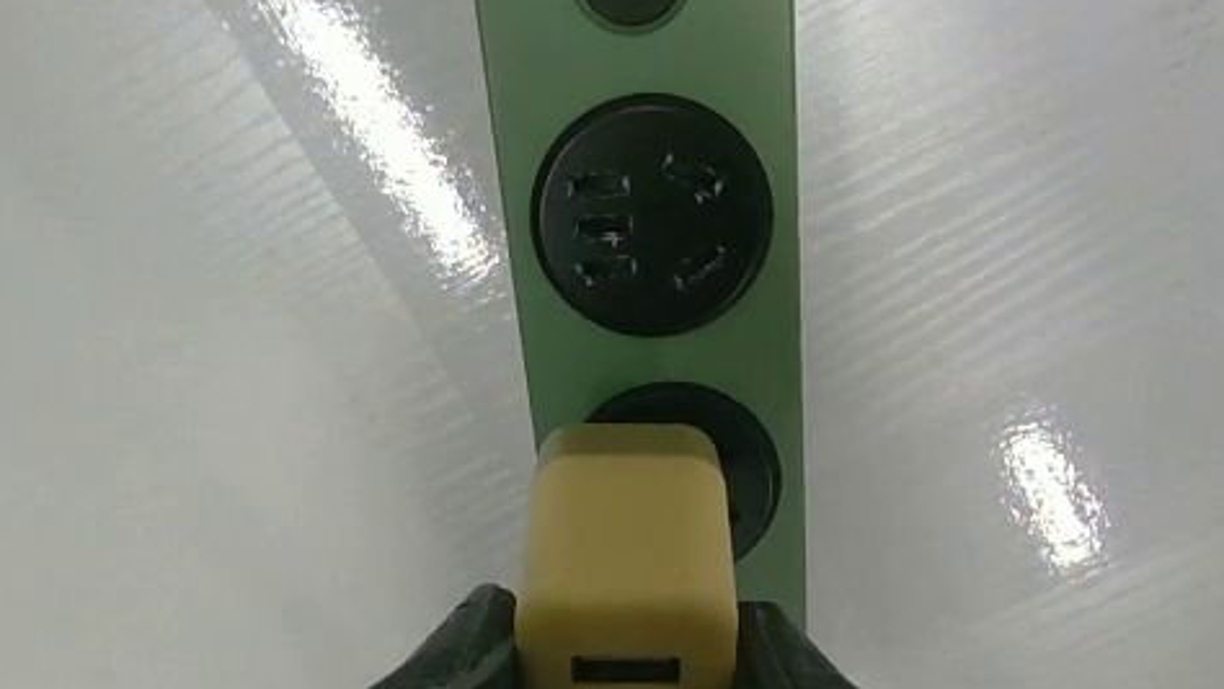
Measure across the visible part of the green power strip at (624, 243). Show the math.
Real span ~ 4.4 cm
Opposite edges: (510, 247), (797, 238)
Apparent span = sqrt((797 - 510)**2 + (247 - 238)**2) = 287 px
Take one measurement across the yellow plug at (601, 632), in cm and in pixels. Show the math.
Real span ~ 2.6 cm
Opposite edges: (517, 632), (737, 632)
Apparent span = 737 - 517 = 220 px
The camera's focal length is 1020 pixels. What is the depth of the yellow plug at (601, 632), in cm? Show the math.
Distance = focal length * real span / apparent span = 1020 * 2.6 / 220 = 12.1 cm
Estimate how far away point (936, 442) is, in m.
0.201
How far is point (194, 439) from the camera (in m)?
0.204
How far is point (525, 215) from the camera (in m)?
0.156
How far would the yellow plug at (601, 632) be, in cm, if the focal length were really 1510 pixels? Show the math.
Distance = focal length * real span / apparent span = 1510 * 2.6 / 220 = 17.8 cm
